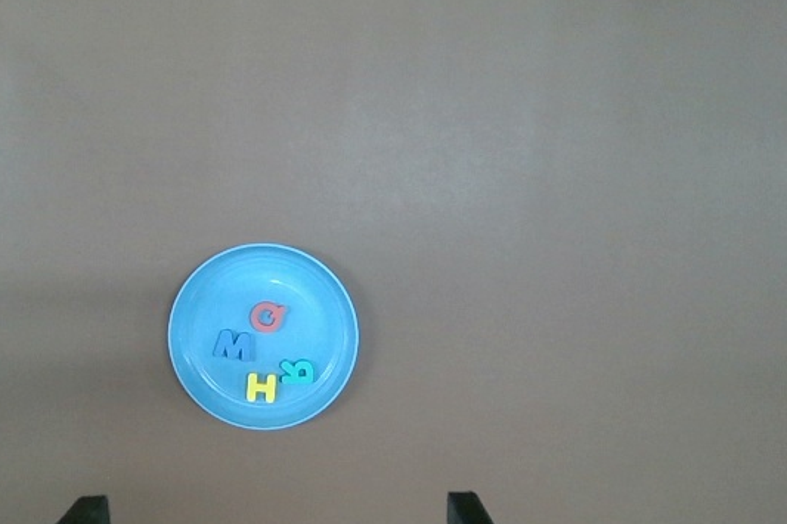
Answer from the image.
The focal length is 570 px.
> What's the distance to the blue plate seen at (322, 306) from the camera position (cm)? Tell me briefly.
Depth: 60.4 centimeters.
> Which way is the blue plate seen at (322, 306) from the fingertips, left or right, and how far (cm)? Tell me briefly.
Probably 2.0 centimeters right.
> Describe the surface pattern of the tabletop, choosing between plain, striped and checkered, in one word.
plain
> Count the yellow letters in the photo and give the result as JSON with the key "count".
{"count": 1}
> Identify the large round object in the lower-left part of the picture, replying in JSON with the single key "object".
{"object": "plate"}
